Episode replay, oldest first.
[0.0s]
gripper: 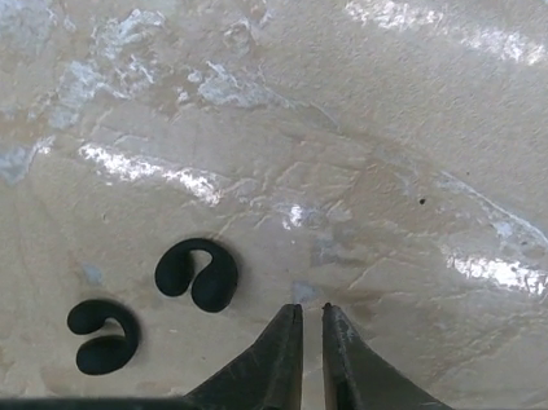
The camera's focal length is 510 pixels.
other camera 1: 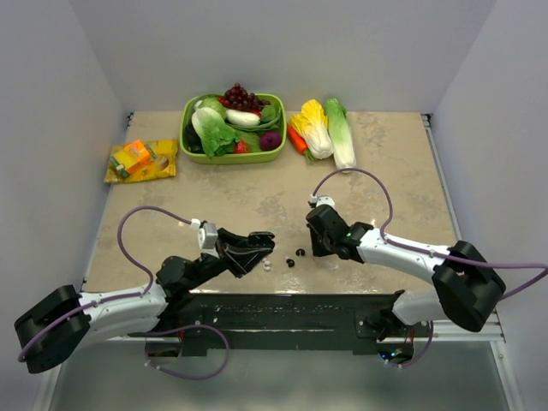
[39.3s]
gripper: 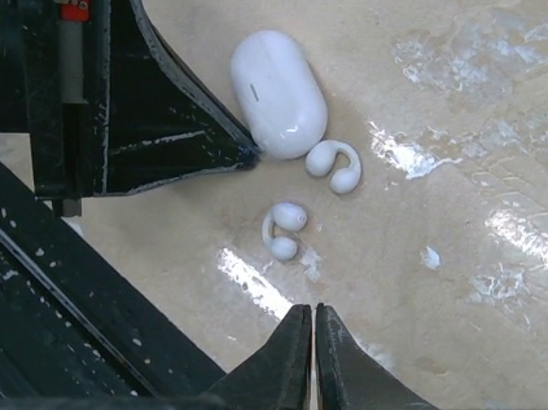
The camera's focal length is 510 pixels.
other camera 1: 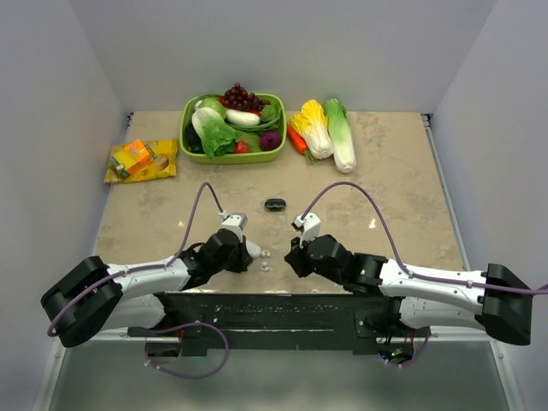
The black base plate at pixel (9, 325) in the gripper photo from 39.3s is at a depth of 305 millimeters.
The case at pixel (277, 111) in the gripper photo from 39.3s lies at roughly 248 millimeters from the camera.
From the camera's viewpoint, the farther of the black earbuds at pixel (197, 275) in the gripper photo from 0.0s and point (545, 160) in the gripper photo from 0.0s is the black earbuds at pixel (197, 275) in the gripper photo from 0.0s.
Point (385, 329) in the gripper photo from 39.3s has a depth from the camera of 230 millimeters.
